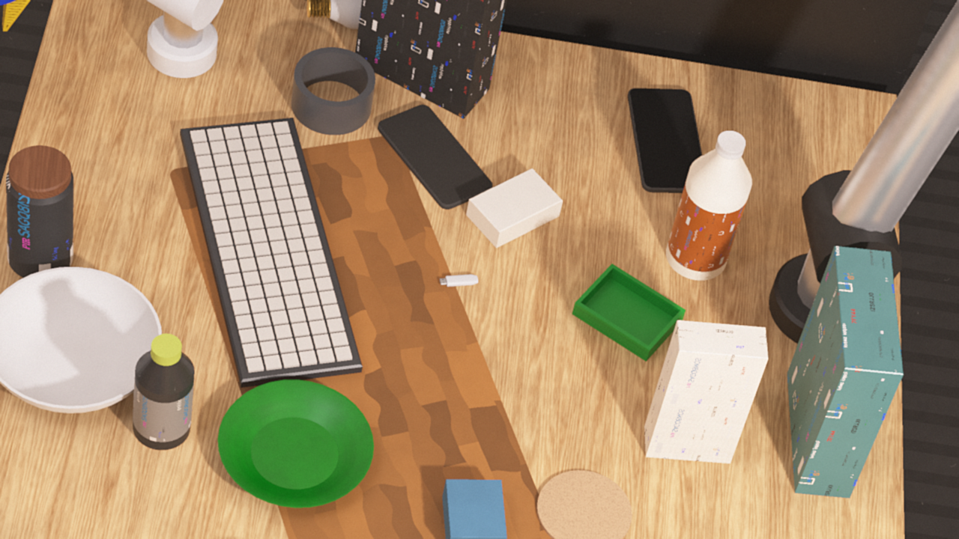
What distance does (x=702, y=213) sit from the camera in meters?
2.762

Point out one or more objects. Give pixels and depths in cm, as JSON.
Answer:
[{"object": "bottle", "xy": [163, 394], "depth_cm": 253.3}, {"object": "block", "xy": [514, 207], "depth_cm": 283.8}]

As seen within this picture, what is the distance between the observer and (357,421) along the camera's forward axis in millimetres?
2638

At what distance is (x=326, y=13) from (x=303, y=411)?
22.33 inches

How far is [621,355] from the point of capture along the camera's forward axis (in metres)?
2.763

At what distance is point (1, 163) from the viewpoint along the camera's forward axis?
3859mm

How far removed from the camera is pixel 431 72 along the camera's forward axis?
2.927 metres

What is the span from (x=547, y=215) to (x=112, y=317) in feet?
1.656

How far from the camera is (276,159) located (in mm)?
2855

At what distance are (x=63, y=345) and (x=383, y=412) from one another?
34.3 cm

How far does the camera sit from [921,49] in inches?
168.44

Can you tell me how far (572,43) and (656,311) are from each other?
1.345 feet

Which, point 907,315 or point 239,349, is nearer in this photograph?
point 239,349

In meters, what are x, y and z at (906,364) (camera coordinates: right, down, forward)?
(0.643, 0.143, 3.843)

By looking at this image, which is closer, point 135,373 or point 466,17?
point 135,373

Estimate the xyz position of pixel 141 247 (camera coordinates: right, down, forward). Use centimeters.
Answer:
(-36.7, -2.4, 277.1)

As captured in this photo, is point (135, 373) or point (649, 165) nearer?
point (135, 373)

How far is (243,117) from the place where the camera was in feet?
9.544
